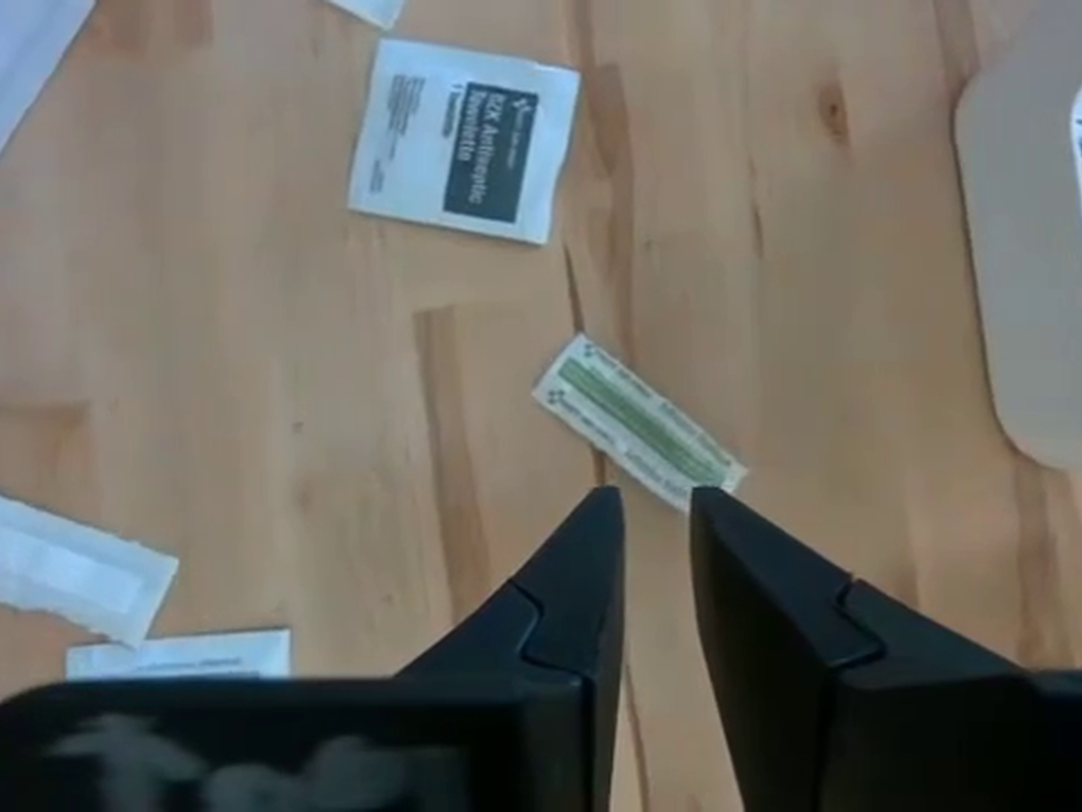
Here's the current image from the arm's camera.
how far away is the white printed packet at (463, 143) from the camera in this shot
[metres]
0.201 m from the camera.
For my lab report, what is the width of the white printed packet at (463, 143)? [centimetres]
roughly 5.6 cm
